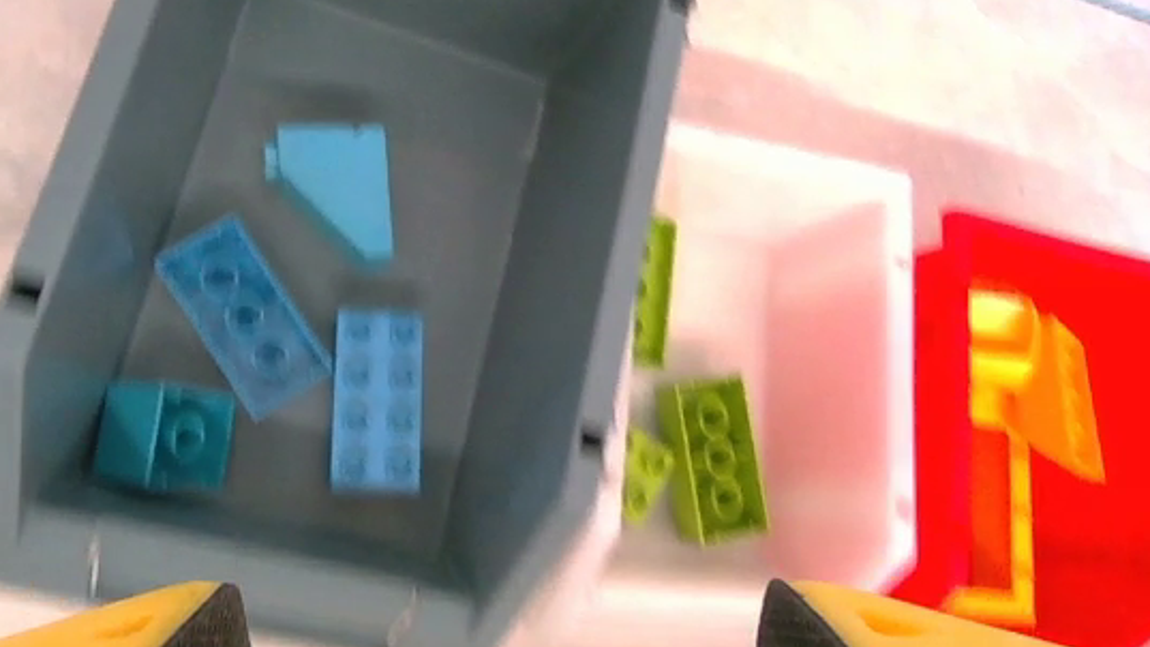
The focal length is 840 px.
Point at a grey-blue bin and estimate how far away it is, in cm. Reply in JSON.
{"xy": [607, 243], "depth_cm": 24.1}
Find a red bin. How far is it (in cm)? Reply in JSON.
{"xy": [1142, 307], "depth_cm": 35.0}
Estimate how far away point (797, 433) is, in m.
0.340
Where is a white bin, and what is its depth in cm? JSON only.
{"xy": [831, 328], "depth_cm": 33.0}
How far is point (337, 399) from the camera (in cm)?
29.6
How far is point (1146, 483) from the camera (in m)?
0.336
